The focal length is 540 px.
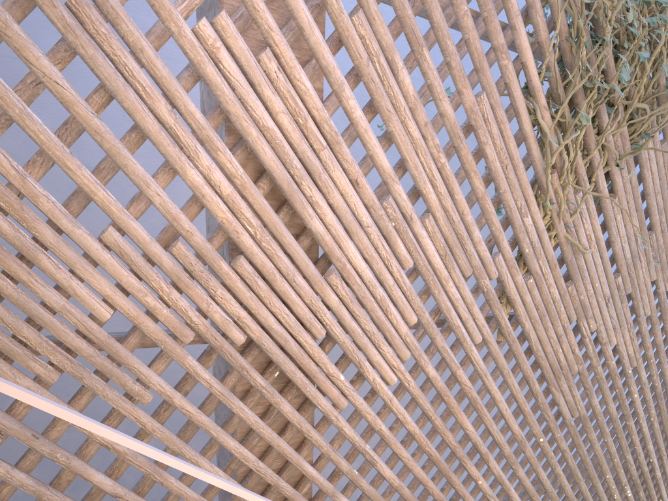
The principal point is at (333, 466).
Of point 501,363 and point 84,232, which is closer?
point 84,232

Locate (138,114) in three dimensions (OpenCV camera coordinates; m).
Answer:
(-0.35, -0.63, 0.96)

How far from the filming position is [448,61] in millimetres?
1306

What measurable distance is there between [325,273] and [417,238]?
30cm

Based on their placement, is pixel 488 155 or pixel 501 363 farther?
pixel 501 363

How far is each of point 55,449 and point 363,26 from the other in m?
1.10

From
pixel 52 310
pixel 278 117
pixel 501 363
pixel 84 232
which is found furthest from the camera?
pixel 501 363

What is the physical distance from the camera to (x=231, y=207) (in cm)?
112

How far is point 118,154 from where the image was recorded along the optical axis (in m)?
0.96

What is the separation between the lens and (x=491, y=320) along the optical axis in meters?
1.82

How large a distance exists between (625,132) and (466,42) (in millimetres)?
777

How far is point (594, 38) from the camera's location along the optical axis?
1588mm

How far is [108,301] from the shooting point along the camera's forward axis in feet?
3.43

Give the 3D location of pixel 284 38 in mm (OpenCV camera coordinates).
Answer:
(-99, -846, 1062)

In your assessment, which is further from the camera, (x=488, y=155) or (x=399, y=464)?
(x=399, y=464)

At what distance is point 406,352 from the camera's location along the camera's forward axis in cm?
152

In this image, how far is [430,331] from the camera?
1561 millimetres

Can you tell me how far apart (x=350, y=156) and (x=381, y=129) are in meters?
0.30

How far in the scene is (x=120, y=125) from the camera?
2.24 meters

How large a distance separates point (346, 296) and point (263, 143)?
0.38m

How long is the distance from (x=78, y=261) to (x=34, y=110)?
1.66m

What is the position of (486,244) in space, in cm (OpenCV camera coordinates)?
(47, -68, 166)

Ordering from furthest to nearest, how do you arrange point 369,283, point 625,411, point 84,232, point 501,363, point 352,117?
point 625,411
point 501,363
point 369,283
point 352,117
point 84,232
